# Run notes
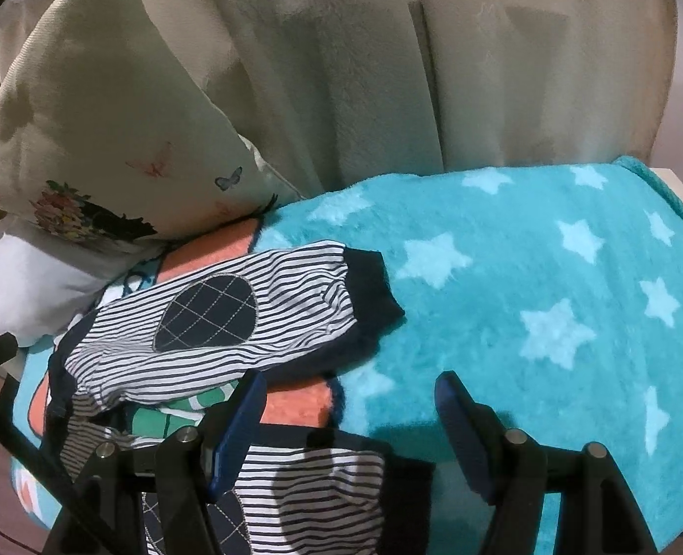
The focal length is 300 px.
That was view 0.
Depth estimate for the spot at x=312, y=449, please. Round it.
0.16 m
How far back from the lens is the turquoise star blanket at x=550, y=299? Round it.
0.19 m
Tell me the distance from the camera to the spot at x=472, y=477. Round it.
0.07 m
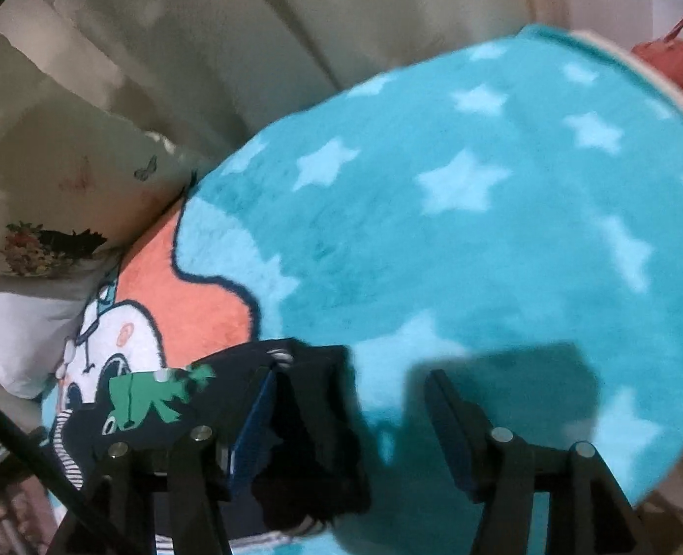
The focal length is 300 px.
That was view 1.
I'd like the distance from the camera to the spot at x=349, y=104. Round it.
0.26 m
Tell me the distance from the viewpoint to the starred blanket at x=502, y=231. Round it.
0.15 m
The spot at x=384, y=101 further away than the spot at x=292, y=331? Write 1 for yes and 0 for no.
1
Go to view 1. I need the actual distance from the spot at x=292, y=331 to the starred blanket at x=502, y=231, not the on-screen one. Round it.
0.14 m
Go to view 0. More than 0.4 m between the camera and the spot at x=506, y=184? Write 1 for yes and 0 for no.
0
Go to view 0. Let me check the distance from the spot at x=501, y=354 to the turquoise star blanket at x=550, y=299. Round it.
0.06 m
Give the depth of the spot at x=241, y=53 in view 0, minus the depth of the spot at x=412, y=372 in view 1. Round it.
0.05 m
